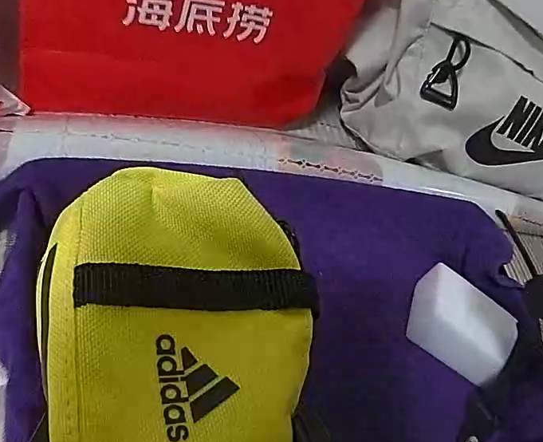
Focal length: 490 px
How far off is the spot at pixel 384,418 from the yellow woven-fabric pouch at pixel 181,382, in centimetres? 19.3 cm
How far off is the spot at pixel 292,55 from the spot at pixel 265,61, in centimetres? 2.0 cm
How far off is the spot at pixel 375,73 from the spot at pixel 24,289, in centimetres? 31.6 cm
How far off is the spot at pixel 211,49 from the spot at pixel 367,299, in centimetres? 19.4 cm
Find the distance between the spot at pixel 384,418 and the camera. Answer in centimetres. 25.5 cm
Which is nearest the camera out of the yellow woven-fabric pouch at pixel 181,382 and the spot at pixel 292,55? The yellow woven-fabric pouch at pixel 181,382
